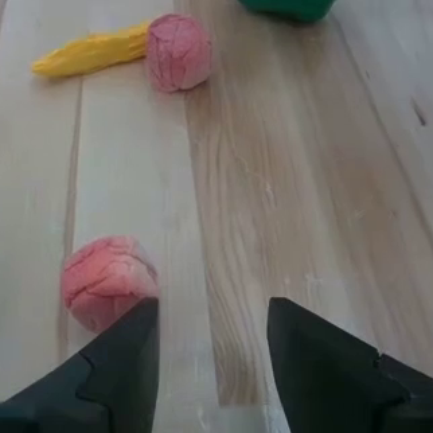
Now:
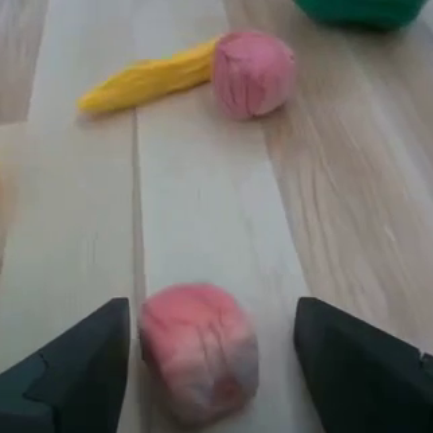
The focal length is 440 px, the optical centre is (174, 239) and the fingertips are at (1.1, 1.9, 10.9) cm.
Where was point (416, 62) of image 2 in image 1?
[321, 52]
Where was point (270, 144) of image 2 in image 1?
[189, 114]
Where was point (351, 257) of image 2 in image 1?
[237, 208]
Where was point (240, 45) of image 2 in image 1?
[167, 27]
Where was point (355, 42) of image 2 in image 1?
[276, 30]
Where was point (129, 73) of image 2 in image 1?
[76, 45]
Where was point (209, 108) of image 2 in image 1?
[145, 79]
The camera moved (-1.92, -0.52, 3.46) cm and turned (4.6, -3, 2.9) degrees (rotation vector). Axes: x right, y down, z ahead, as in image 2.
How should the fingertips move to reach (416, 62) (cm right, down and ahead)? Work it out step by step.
Same point in image 1: (321, 52)
Lens distortion: small
Without the rotation = (321, 52) rotated by (-4.6, 3, -2.9) degrees = (333, 82)
Shift in x = 333 - 416 = -83 px
Pixels from centre = 333 - 174 = 159 px
Depth = (focal length * move right - pixels from centre * move ahead) / shift = (440 * (-1.92) - 159 * 3.46) / (-83) = (-844.8 - 550.14) / (-83) = -1394.94 / (-83) = 16.8 cm
Right of the camera = (x - centre x) * depth / focal length = (416 - 174) * 16.8 / 440 = 9.2 cm
Down from the camera = (y - centre y) * depth / focal length = (62 - 239) * 16.8 / 440 = -6.8 cm
Offset = (right, down, depth) - fingertips = (9.2, -6.8, 16.8) - (1.1, 1.9, 10.9) = (8.1, -8.7, 5.9) cm
Between the fingers? no
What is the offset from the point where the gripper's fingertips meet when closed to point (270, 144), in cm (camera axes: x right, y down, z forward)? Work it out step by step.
Same point in image 1: (189, 114)
Lens distortion: small
Without the rotation = (189, 114) rotated by (-4.6, 3, -2.9) degrees = (206, 150)
Shift in x = 206 - 270 = -64 px
Pixels from centre = 206 - 174 = 32 px
Depth = (focal length * move right - pixels from centre * move ahead) / shift = (440 * (-1.92) - 32 * 3.46) / (-64) = (-844.8 - 110.72) / (-64) = -955.52 / (-64) = 14.9 cm
Right of the camera = (x - centre x) * depth / focal length = (270 - 174) * 14.9 / 440 = 3.3 cm
Down from the camera = (y - centre y) * depth / focal length = (144 - 239) * 14.9 / 440 = -3.2 cm
Offset = (right, down, depth) - fingertips = (3.3, -3.2, 14.9) - (1.1, 1.9, 10.9) = (2.2, -5.1, 4.0) cm
Between the fingers? no
